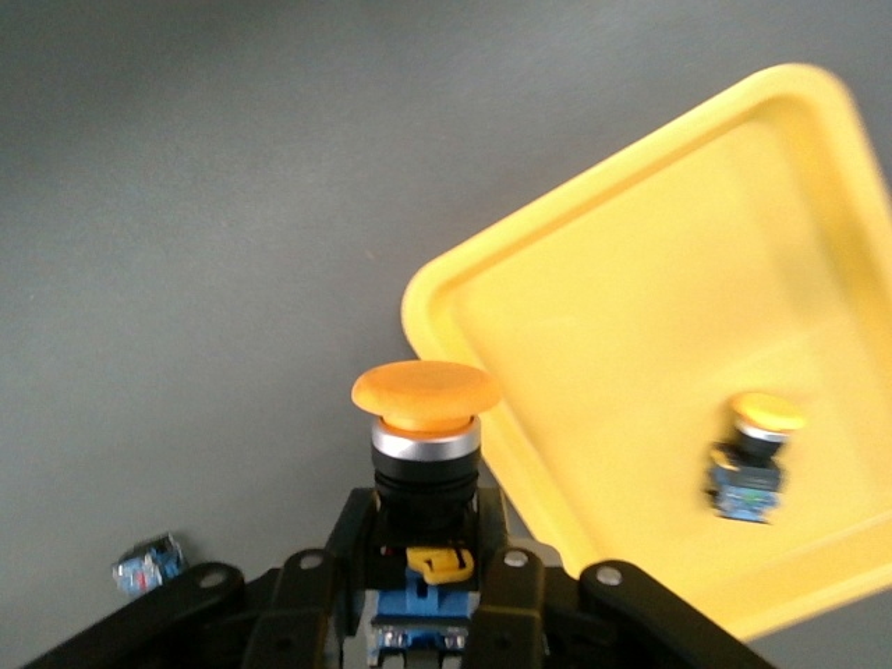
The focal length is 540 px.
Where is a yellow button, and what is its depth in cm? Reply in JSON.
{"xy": [420, 396], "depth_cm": 13.7}
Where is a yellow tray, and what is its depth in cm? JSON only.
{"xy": [711, 265], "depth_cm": 32.8}
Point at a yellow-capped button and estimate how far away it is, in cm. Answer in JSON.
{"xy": [441, 565], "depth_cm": 13.2}
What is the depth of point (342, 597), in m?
0.121
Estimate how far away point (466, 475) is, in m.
0.141
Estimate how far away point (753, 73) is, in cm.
30.0
